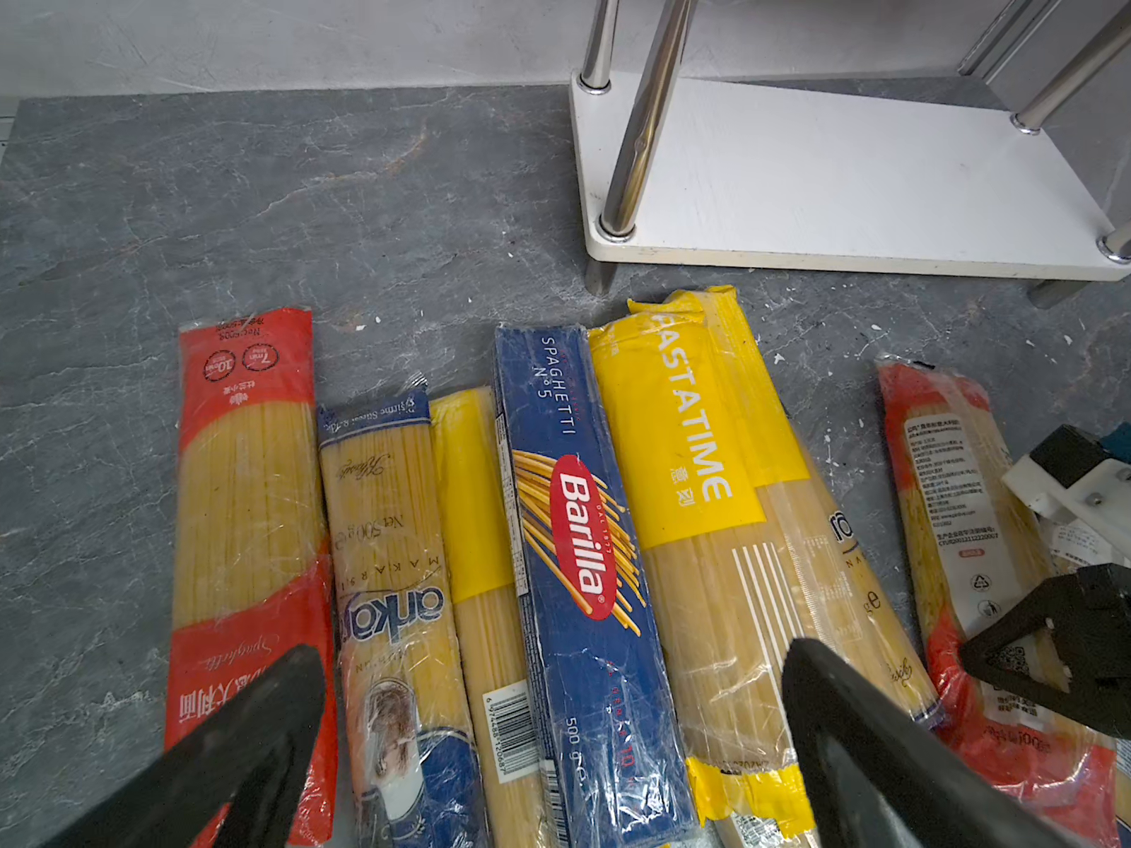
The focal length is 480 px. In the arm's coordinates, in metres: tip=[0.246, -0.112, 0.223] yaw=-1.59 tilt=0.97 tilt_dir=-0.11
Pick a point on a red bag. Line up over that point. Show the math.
Red bag: at (247, 499)
Going straight down, the gripper lands at: (512, 678)
Gap right in the image ≈ -0.154 m
Gap up in the image ≈ 0.086 m
Image right, in the arm's axes = (cos(yaw), sin(yaw)) = (cos(-1.59), sin(-1.59)) = (-0.019, -1.000)
Image up, in the arm's axes = (-sin(yaw), cos(yaw)) = (1.000, -0.019)
Move = gap right × image right + gap up × image up = -0.154 × (-0.019, -1.000) + 0.086 × (1.000, -0.019) = (0.089, 0.152) m
New position = tip + move = (0.246, -0.112) + (0.089, 0.152) = (0.335, 0.040) m
Distance to move = √(0.089² + 0.152²) = 0.176 m
Lined up before moving (within 0.02 m)? 0.176 ≥ 0.02, so no
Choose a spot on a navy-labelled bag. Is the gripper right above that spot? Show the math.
Navy-labelled bag: at (392, 574)
Going straight down, the gripper lands at: (512, 678)
Gap right in the image ≈ -0.068 m
Gap up in the image ≈ 0.049 m
Image right, in the arm's axes = (cos(yaw), sin(yaw)) = (cos(-1.59), sin(-1.59)) = (-0.019, -1.000)
Image up, in the arm's axes = (-sin(yaw), cos(yaw)) = (1.000, -0.019)
Move = gap right × image right + gap up × image up = -0.068 × (-0.019, -1.000) + 0.049 × (1.000, -0.019) = (0.050, 0.067) m
New position = tip + move = (0.246, -0.112) + (0.050, 0.067) = (0.296, -0.045) m
Distance to move = √(0.050² + 0.067²) = 0.084 m
Lined up (within 0.02 m)? 0.084 ≥ 0.02, so no
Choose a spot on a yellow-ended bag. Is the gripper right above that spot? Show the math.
Yellow-ended bag: at (473, 514)
Going straight down, the gripper lands at: (512, 678)
Gap right in the image ≈ -0.026 m
Gap up in the image ≈ 0.083 m
Image right, in the arm's axes = (cos(yaw), sin(yaw)) = (cos(-1.59), sin(-1.59)) = (-0.019, -1.000)
Image up, in the arm's axes = (-sin(yaw), cos(yaw)) = (1.000, -0.019)
Move = gap right × image right + gap up × image up = -0.026 × (-0.019, -1.000) + 0.083 × (1.000, -0.019) = (0.083, 0.024) m
New position = tip + move = (0.246, -0.112) + (0.083, 0.024) = (0.329, -0.088) m
Distance to move = √(0.083² + 0.024²) = 0.086 m
Lined up (within 0.02 m)? 0.086 ≥ 0.02, so no
